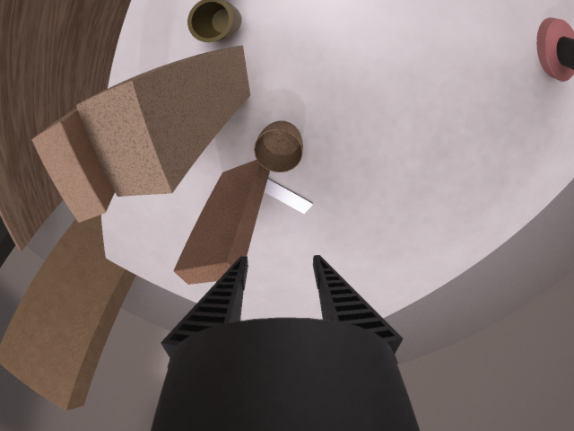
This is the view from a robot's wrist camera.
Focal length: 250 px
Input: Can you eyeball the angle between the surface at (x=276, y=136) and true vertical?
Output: approx. 90°
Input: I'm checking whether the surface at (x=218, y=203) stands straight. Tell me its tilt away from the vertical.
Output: approx. 0°
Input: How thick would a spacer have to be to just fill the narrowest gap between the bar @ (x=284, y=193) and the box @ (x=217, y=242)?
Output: approx. 0.8 centimeters
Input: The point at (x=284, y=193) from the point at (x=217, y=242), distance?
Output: approx. 15.5 centimeters
